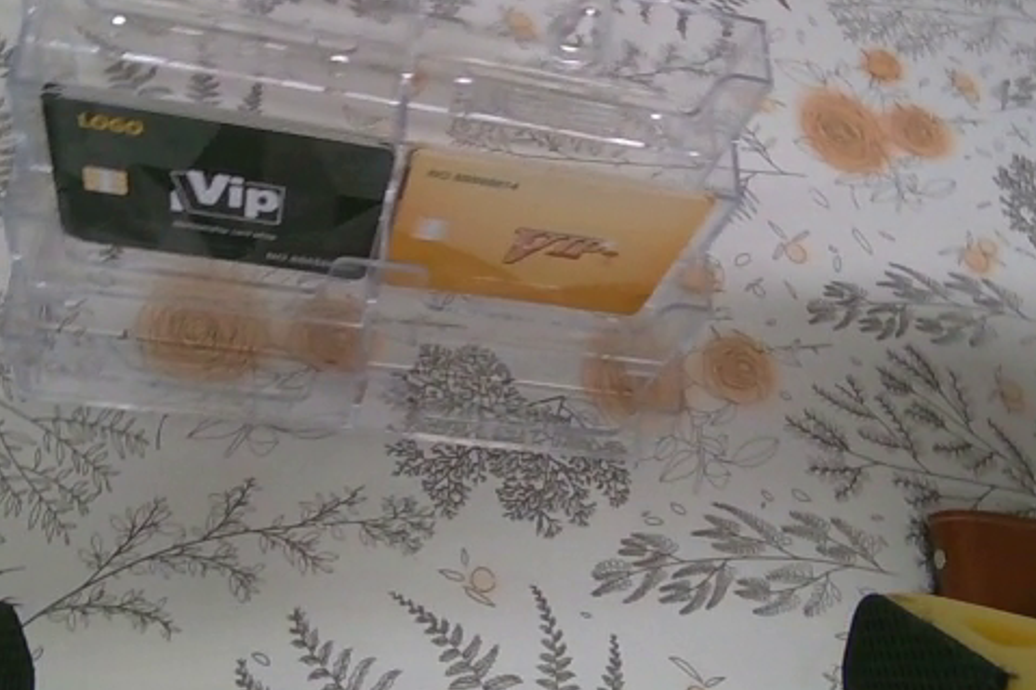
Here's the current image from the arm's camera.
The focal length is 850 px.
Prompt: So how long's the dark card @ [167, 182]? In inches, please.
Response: Approximately 3.4 in

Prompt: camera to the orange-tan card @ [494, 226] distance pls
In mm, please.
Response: Approximately 240 mm

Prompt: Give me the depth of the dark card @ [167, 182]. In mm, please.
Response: Approximately 226 mm

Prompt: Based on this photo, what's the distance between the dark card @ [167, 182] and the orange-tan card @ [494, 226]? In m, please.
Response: Approximately 0.090 m

